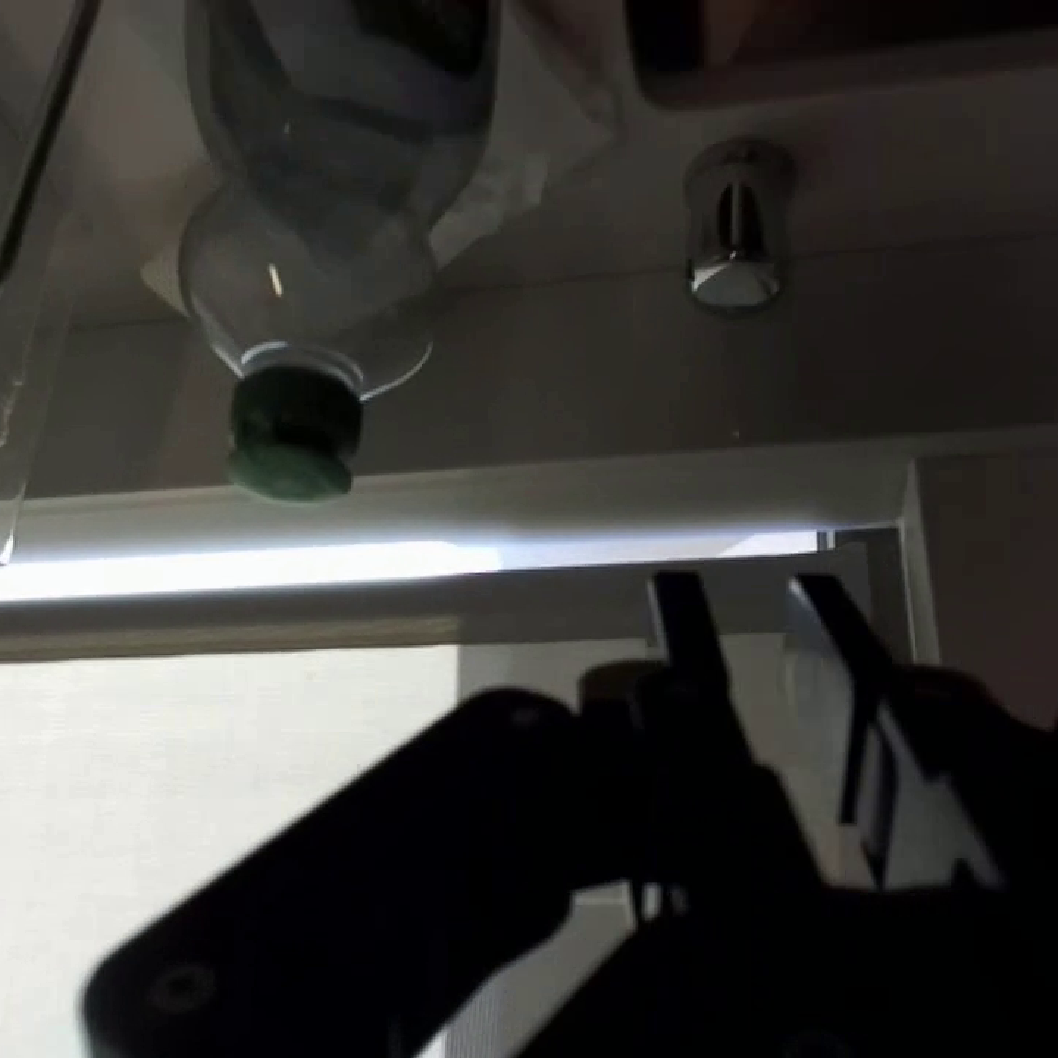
The bottle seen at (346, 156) won't move. To reach it, does the green lid go up or down in the image?
up
Is the green lid narrow enough for the fingers, given they open to 1.2 centimeters?
No
Which direction must the green lid be moved, horizontally, to be centred in the photograph?
right
